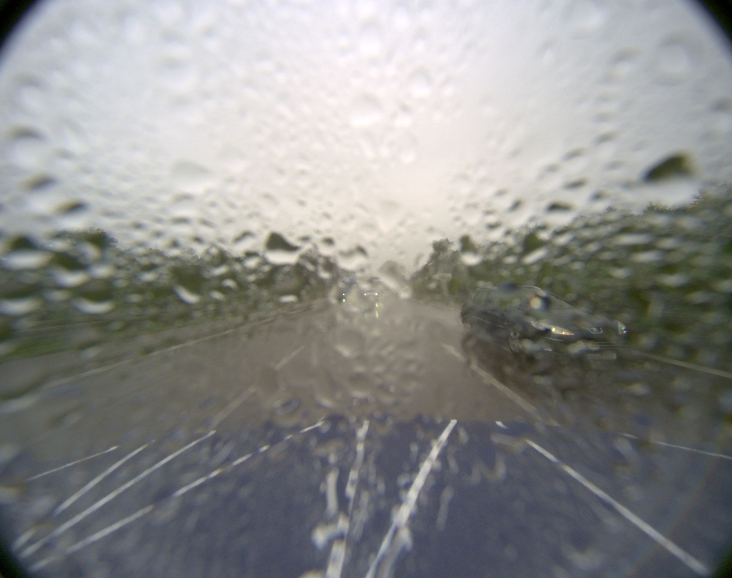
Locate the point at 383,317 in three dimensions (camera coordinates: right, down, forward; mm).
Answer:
(858, 1375, 13525)

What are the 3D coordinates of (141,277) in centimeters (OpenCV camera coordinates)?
(-6110, -403, 6954)

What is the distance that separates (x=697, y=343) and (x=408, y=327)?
7381mm

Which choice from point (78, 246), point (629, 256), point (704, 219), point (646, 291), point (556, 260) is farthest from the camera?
point (78, 246)

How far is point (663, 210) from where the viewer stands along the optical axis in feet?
95.2

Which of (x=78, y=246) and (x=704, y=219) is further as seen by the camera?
(x=78, y=246)

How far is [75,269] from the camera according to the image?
6726 cm

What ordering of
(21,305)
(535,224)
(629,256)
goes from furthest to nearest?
(21,305)
(535,224)
(629,256)

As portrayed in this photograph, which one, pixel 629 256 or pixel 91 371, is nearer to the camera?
pixel 91 371

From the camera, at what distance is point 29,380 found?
5.39m

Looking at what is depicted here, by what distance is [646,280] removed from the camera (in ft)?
22.4

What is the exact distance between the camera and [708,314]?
5.38m

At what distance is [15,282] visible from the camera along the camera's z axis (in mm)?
66096

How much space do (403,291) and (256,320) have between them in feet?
122

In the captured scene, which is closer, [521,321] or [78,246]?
[521,321]

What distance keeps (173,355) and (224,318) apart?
32.9 ft

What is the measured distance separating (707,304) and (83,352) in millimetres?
16059

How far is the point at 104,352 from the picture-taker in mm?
7878

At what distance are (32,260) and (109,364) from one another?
339ft

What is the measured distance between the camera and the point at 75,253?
261 ft

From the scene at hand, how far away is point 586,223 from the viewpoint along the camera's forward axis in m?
34.5

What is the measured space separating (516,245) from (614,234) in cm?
1483

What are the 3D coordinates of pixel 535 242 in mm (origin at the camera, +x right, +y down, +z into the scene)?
(29450, -8656, 45017)
